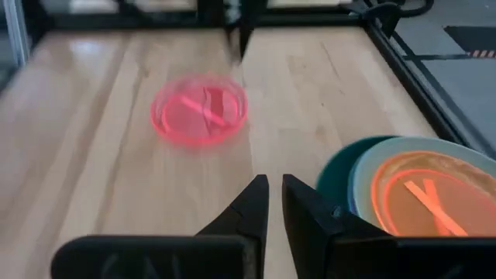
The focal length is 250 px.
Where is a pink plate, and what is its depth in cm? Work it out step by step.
Location: (199, 109)
Endpoints: (150, 110), (246, 110)
Span in the image = 246 - 150 = 96 px
Actual span ≈ 15.9 cm
Depth = focal length × actual span / span in the image = 250 × 15.9 / 96 = 41.4 cm
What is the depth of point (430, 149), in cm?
31.4
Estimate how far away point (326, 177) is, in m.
0.298
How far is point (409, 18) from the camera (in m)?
2.442
